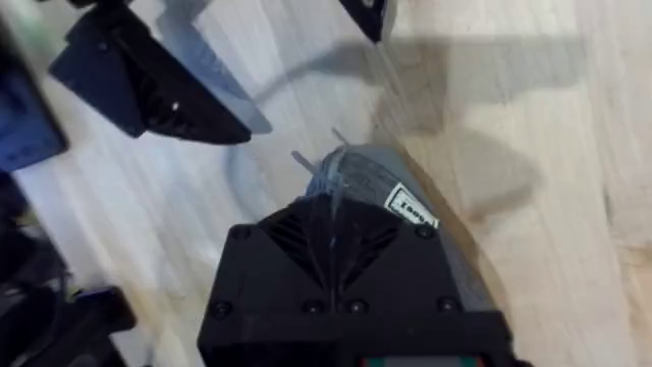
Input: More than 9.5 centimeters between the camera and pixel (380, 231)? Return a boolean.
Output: True
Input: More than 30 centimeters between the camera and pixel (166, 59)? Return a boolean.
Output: False
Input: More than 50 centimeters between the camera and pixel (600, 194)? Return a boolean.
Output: False
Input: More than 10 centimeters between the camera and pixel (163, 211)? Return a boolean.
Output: True
